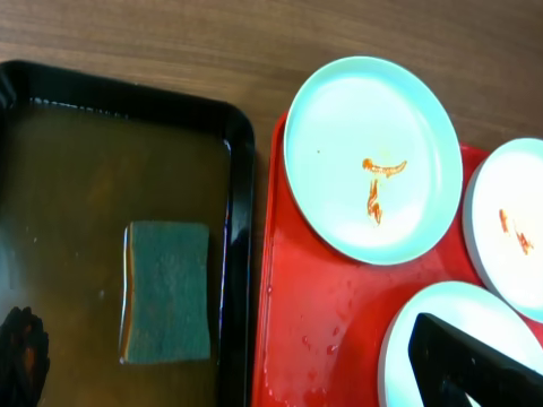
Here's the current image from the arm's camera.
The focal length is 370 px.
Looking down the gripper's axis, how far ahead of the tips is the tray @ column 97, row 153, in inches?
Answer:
About 7.6 in.
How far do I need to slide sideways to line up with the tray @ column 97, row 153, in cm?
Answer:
Probably 9.8 cm to the left.
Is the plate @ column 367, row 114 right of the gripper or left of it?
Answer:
Should be right.
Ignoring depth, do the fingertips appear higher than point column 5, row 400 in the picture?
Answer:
Yes.
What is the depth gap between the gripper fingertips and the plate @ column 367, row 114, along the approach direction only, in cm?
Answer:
That'd be 27.1 cm.
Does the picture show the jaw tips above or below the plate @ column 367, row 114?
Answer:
In the picture, the jaw tips are below the plate @ column 367, row 114.
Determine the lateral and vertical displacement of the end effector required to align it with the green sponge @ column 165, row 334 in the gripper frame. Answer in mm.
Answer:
Shift 40 mm to the left and 105 mm down.
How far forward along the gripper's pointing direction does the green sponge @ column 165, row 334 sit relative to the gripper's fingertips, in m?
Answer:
Roughly 0.103 m.
